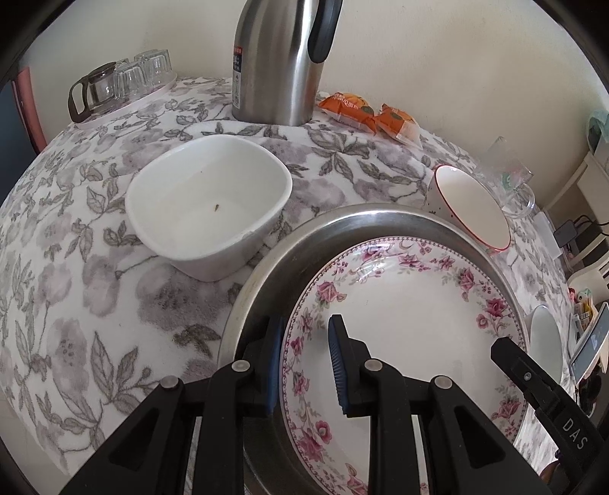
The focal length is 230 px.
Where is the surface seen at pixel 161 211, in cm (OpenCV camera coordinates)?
(-11.9, -4.3, 16.7)

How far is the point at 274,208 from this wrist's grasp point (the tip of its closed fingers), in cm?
6.8

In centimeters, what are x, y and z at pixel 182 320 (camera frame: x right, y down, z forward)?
(-8.9, 4.3, 15.3)

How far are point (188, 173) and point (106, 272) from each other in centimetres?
11.7

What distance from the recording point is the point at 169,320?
5.91 inches

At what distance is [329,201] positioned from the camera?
23.0cm

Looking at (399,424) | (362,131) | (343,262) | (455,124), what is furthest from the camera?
(455,124)

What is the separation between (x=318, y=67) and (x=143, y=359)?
14.70 inches

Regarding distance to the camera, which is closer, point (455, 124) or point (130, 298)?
point (130, 298)

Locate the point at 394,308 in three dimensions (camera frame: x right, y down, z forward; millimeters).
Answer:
(63, 32, 151)

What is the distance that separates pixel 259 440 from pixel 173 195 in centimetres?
19.0

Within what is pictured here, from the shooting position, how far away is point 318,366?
0.122m

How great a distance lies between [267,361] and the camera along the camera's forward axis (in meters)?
0.084

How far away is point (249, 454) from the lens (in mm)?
74

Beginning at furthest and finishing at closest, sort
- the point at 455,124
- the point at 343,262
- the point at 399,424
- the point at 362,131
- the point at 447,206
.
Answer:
the point at 455,124 → the point at 362,131 → the point at 447,206 → the point at 343,262 → the point at 399,424

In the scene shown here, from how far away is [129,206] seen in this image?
12.0cm

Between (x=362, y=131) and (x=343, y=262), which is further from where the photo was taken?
(x=362, y=131)

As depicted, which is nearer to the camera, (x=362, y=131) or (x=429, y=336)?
(x=429, y=336)

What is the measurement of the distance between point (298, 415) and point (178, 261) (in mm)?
101

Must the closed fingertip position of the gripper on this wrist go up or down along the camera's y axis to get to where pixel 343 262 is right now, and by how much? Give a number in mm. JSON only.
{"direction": "up", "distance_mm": 34}

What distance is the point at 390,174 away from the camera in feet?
0.893

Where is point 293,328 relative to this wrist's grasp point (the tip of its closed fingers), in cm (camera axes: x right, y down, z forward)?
(-0.5, -0.2, -1.8)

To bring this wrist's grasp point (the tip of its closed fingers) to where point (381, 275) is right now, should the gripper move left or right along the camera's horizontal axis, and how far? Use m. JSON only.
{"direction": "right", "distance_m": 0.054}

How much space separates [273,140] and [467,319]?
10.88 inches

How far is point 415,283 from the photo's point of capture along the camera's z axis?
0.519 ft

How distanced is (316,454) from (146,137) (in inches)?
15.79

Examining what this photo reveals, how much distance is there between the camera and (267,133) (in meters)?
0.267
